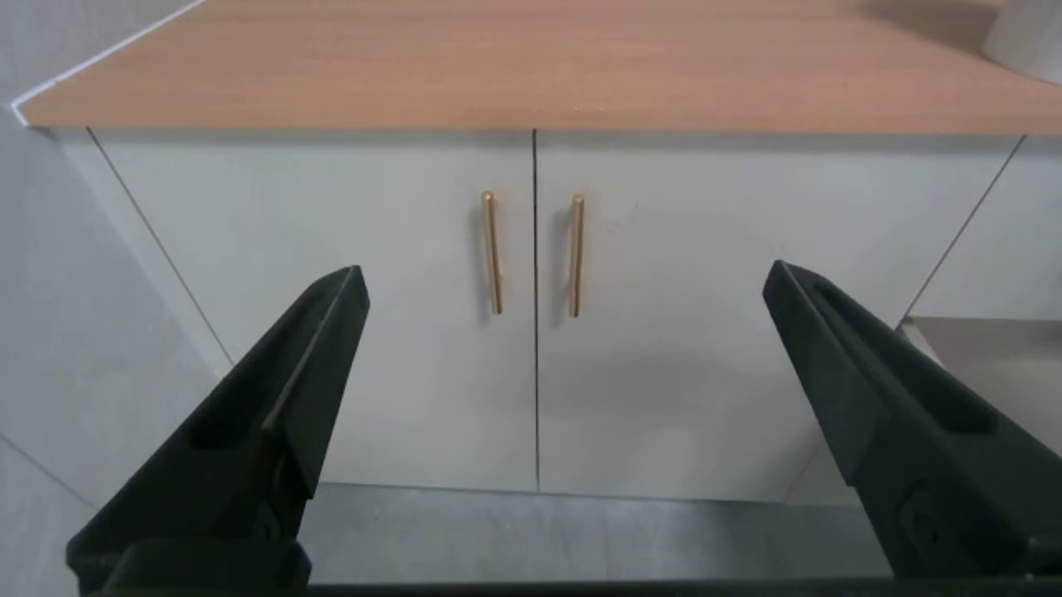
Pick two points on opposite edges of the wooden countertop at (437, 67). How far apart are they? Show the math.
True size: about 90.0 cm
Endpoints: (88, 67), (998, 67)
Size in the image = 998 - 88 = 910 px
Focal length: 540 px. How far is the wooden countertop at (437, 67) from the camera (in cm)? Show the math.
Depth = focal length * true size / size in the image = 540 * 90.0 / 910 = 53.4 cm
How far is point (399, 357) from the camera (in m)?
0.699
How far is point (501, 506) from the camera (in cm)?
105.0
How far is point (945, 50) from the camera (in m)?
0.578
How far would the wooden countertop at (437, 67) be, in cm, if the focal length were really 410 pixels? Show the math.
Depth = focal length * true size / size in the image = 410 * 90.0 / 910 = 40.5 cm
